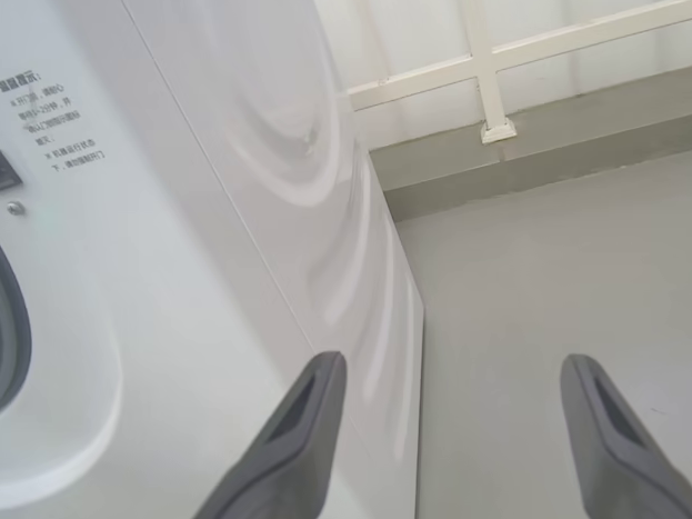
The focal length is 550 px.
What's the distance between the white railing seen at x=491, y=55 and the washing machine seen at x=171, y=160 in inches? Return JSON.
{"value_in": 37.6}

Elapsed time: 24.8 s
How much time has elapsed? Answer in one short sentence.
The elapsed time is 24.8 s.

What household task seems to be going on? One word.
Laundry

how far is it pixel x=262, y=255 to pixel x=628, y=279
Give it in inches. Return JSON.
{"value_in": 23.5}

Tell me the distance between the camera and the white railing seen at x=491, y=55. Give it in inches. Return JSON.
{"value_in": 43.8}

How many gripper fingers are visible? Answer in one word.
Two

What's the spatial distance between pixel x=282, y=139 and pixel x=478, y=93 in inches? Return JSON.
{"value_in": 34.0}

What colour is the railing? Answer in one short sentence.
The railing is white.

